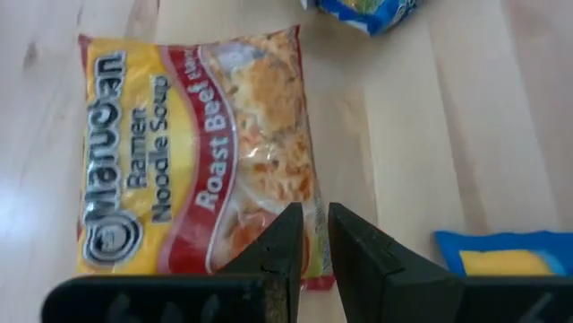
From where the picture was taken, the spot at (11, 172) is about 17 cm away.
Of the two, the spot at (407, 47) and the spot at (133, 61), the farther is the spot at (407, 47).
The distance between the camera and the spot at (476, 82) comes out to 16 cm.
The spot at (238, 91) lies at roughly 14 cm from the camera.
